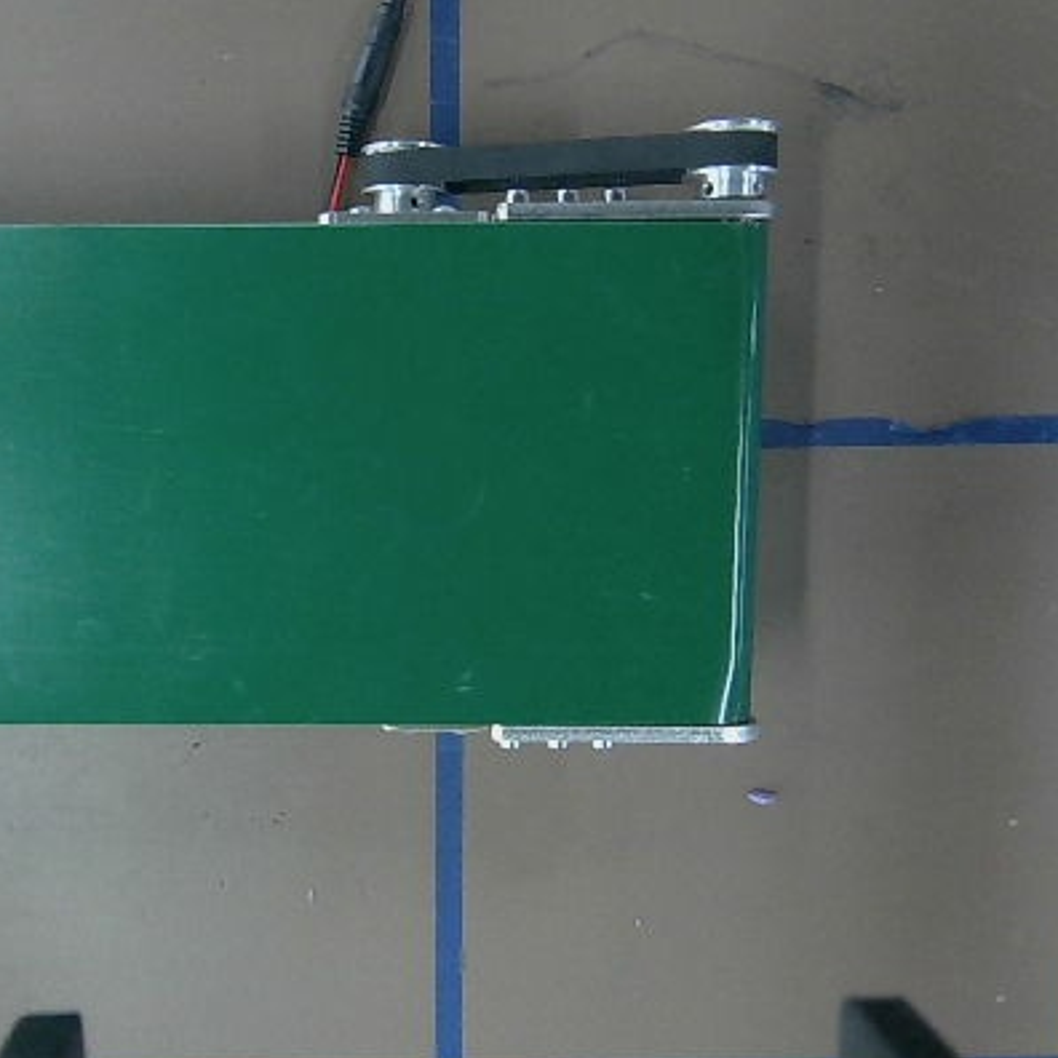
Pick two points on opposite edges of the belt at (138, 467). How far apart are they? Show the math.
True size ≈ 14.9 cm
Edges: (138, 228), (138, 722)
Size in pixels = 722 − 228 = 494 px
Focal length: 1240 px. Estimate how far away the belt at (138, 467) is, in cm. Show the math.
Depth = focal length × true size ÷ size in pixels = 1240 × 14.9 ÷ 494 = 37.4 cm
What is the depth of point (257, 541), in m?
0.376
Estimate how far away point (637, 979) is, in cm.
46.2
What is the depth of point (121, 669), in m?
0.383
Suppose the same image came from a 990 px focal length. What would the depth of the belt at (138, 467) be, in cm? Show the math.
Depth = focal length × true size ÷ size in pixels = 990 × 14.9 ÷ 494 = 29.9 cm
